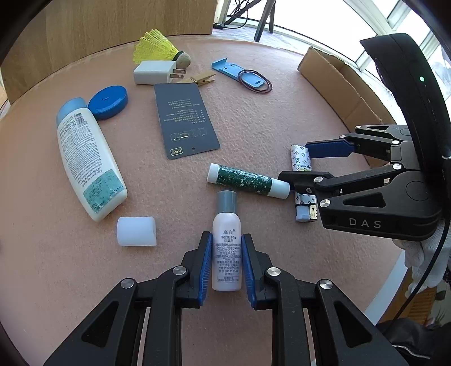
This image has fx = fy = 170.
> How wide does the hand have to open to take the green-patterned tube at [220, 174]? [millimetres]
14mm.
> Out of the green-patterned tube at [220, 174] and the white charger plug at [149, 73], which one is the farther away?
The white charger plug.
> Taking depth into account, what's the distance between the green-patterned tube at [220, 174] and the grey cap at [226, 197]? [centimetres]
1.9cm.
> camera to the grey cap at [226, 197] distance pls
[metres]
0.126m.
